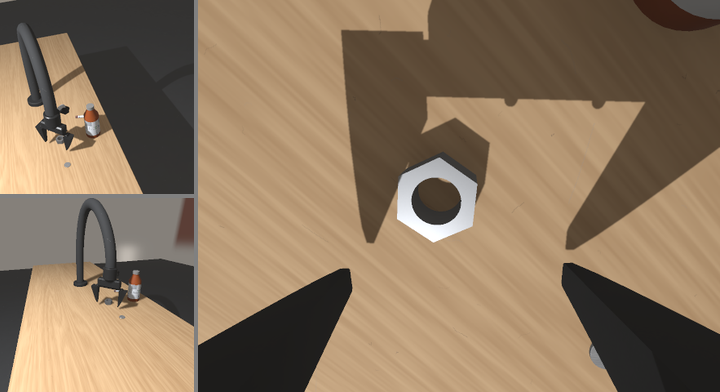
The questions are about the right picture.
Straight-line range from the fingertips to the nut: 3 centimeters.
